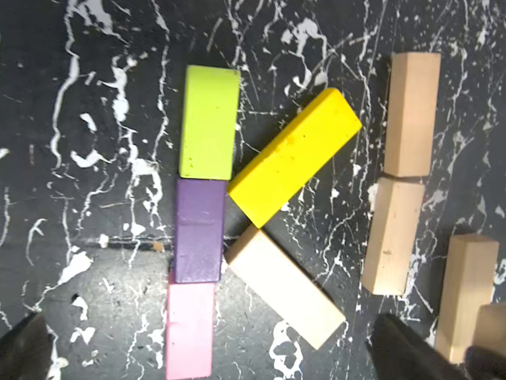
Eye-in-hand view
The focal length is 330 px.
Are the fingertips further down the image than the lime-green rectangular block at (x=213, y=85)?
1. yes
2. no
1
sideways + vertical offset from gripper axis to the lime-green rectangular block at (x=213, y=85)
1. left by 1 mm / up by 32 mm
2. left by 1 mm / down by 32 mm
1
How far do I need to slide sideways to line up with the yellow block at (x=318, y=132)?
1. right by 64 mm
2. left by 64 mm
1
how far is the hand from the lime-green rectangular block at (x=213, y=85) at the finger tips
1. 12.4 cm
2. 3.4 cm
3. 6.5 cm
1
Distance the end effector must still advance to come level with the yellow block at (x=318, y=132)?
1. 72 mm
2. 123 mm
2
